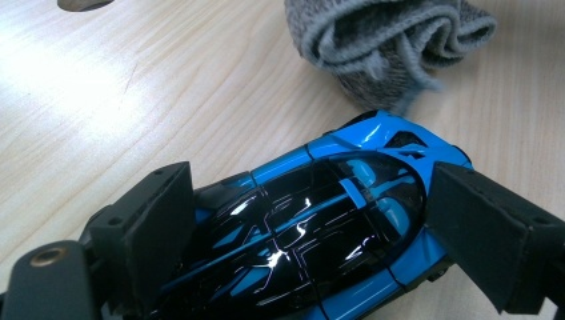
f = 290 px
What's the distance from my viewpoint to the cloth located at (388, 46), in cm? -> 12.9 cm
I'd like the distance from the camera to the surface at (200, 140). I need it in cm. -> 15.3 cm
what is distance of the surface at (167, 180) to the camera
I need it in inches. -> 3.0 in
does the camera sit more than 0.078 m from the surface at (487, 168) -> yes
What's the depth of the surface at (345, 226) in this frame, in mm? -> 95 mm
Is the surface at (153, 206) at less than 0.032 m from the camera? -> no
